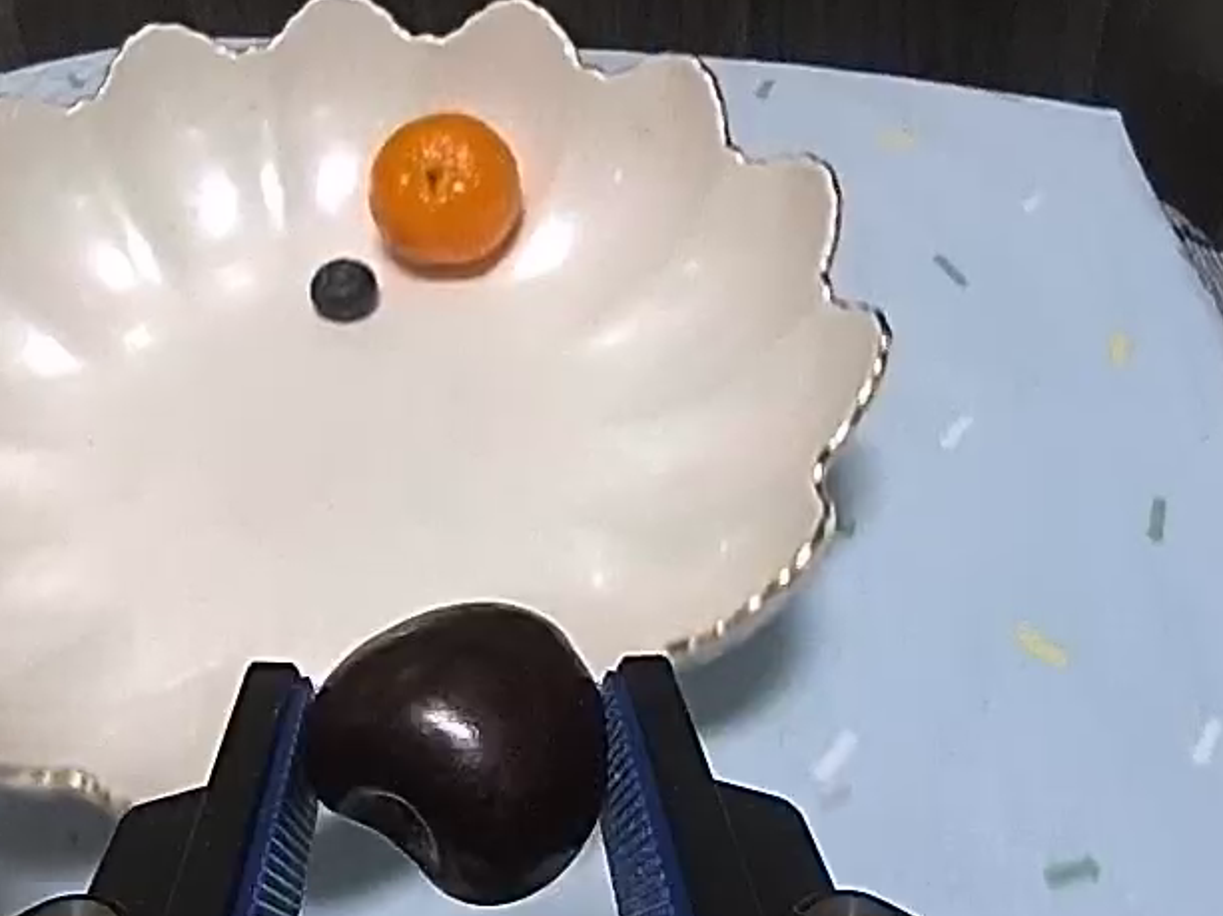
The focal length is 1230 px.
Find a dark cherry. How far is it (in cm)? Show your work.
Pixel: (461, 731)
Opposite edges: (354, 652), (592, 827)
Size in the image = √((592 − 354)² + (827 − 652)²) = 295 px
Real size ≈ 2.8 cm
Depth = focal length × real size / size in the image = 1230 × 2.8 / 295 = 11.7 cm
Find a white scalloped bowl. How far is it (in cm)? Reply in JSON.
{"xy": [86, 461], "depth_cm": 34.4}
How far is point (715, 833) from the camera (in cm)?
9.1
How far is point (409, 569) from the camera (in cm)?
31.1
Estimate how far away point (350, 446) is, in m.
0.343
